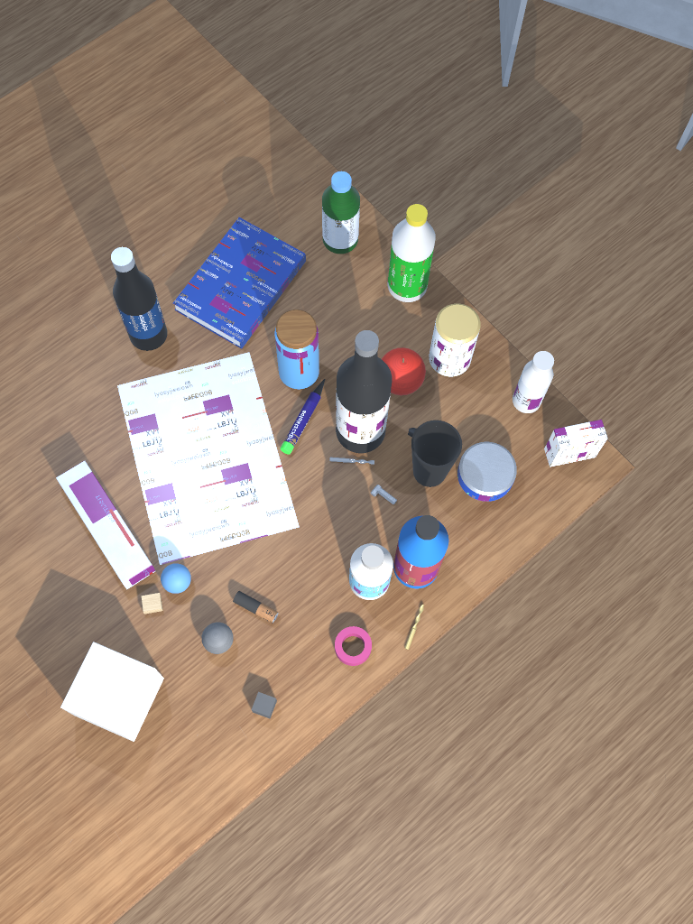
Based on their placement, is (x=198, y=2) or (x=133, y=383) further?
(x=198, y=2)

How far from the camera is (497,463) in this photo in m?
1.596

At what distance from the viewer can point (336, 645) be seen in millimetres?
1515

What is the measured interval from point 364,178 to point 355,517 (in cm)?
132.9

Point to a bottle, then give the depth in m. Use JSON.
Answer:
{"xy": [411, 255], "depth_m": 1.596}

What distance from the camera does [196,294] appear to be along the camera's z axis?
1701 millimetres

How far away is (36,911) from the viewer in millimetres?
1408

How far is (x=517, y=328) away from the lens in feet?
8.319

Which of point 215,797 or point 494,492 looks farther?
point 494,492

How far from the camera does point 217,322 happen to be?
1684mm

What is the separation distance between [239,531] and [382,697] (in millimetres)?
784

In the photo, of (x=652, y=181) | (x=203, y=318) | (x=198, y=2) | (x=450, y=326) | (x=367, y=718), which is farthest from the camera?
(x=198, y=2)

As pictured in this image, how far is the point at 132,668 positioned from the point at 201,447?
36.5 cm

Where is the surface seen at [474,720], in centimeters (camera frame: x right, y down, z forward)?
(26.2, 53.1, 222.0)

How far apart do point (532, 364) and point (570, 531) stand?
90.0 centimetres

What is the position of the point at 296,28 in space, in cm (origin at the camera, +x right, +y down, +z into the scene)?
(-13.1, -113.6, 283.2)

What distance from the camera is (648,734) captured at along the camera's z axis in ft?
7.267

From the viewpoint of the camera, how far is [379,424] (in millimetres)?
1552
